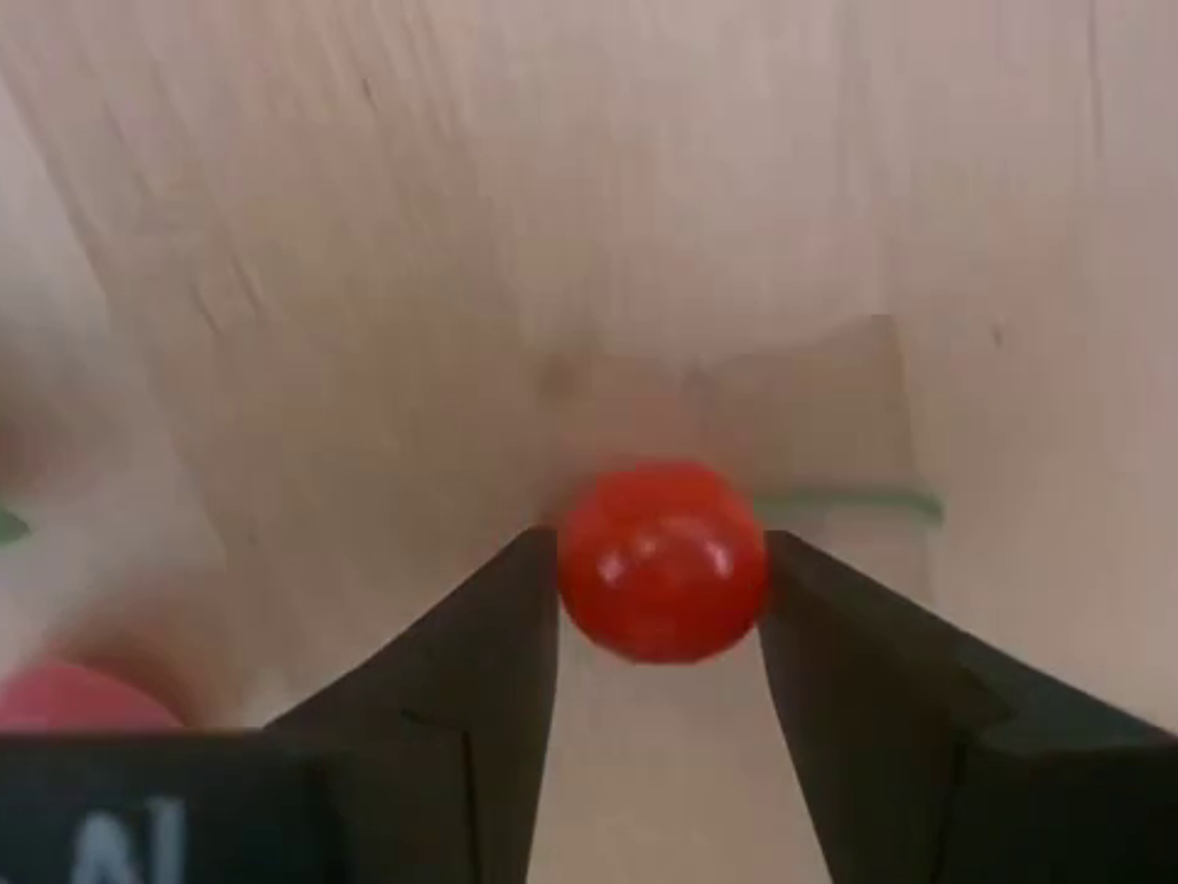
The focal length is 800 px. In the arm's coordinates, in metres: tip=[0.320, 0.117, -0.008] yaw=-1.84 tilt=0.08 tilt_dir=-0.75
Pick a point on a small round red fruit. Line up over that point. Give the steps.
Small round red fruit: at (663, 563)
Spot straight below the gripper: (672, 575)
Offset right in the picture: about -0.002 m
Offset up in the picture: about 0.009 m
Picture right, in the arm's axes = (cos(yaw), sin(yaw)) = (cos(-1.84), sin(-1.84)) = (-0.266, -0.964)
Picture up, in the arm's axes = (-sin(yaw), cos(yaw)) = (0.964, -0.266)
Move = offset right * picture right + offset up * picture up = -0.002 * (-0.266, -0.964) + 0.009 * (0.964, -0.266) = (0.009, 0.000) m
Target = tip + move = (0.320, 0.117) + (0.009, 0.000) = (0.329, 0.117) m
Distance to move = sqrt(0.009^2 + 0.000^2) = 0.009 m
Already lined up (within 0.02 m)? 0.009 < 0.02, so yes
